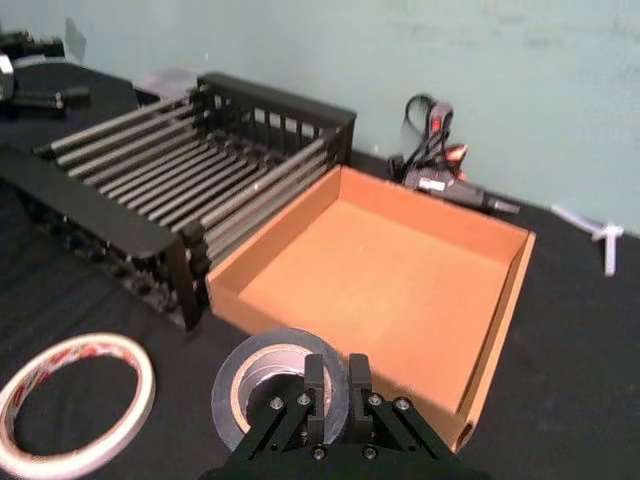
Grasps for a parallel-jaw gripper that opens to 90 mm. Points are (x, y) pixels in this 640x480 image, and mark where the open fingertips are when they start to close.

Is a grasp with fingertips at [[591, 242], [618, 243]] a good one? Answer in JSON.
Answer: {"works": true}

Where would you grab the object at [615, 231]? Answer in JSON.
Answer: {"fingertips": [[585, 240], [621, 242]]}

